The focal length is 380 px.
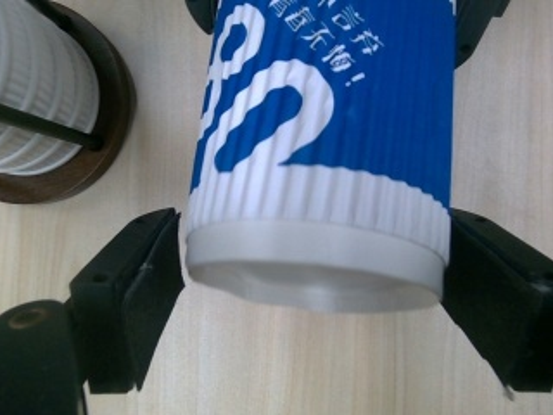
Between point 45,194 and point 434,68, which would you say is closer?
point 434,68

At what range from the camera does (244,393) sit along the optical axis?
0.647 ft

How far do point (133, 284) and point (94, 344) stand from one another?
12mm

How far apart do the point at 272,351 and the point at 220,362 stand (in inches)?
1.11

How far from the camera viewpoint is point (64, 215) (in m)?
0.20

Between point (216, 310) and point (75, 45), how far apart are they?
0.15 m

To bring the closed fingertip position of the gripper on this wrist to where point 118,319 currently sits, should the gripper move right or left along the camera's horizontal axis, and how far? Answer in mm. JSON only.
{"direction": "left", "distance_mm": 35}

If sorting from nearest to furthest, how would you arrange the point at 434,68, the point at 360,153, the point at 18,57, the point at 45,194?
the point at 360,153
the point at 434,68
the point at 18,57
the point at 45,194

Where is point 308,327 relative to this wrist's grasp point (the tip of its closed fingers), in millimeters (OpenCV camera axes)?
(9, 55, 83)

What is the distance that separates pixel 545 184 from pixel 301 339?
0.15 metres

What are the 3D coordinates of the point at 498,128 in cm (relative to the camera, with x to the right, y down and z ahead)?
(11.6, -4.1, 19.7)

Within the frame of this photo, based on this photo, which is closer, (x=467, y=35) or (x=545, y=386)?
(x=545, y=386)

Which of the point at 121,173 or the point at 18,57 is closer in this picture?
the point at 18,57

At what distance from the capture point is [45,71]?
148mm

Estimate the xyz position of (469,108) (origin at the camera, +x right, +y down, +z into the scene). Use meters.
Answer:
(0.101, -0.052, 0.198)

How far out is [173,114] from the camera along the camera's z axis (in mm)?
202

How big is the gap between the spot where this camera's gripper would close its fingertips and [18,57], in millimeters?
120

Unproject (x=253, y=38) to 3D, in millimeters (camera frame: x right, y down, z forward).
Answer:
(-4, -32, 71)

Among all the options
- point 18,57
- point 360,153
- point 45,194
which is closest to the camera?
point 360,153

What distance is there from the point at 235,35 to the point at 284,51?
17 mm

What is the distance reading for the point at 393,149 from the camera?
6.7 cm

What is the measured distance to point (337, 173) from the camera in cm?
6.3

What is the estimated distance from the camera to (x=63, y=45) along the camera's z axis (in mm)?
165

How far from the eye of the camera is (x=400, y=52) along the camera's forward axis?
0.252 feet

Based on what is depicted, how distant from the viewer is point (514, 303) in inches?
2.67

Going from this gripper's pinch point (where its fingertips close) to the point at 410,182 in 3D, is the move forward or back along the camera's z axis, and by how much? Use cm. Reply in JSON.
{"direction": "back", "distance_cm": 4.6}

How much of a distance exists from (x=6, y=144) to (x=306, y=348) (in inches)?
6.57
